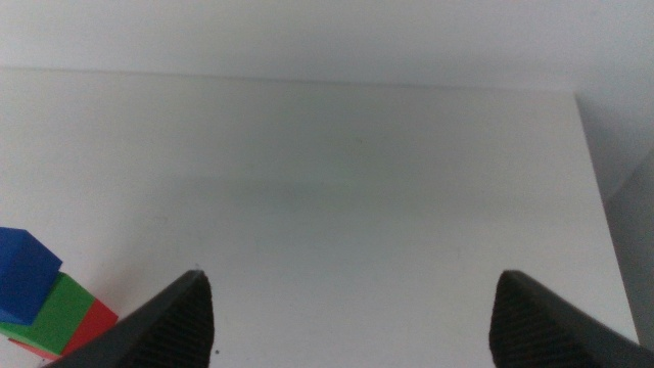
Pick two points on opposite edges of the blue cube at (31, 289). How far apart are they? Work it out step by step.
True span ≈ 6.1 cm
Edges: (31, 235), (31, 323)
Apparent span = 323 − 235 = 88 px
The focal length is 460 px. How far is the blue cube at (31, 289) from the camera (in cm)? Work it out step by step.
Distance = focal length × true span / apparent span = 460 × 6.1 / 88 = 31.9 cm
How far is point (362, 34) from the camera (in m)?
0.534
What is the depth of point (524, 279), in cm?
11.0
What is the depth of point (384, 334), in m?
0.411
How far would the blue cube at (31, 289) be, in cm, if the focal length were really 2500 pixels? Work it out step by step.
Distance = focal length × true span / apparent span = 2500 × 6.1 / 88 = 173.3 cm
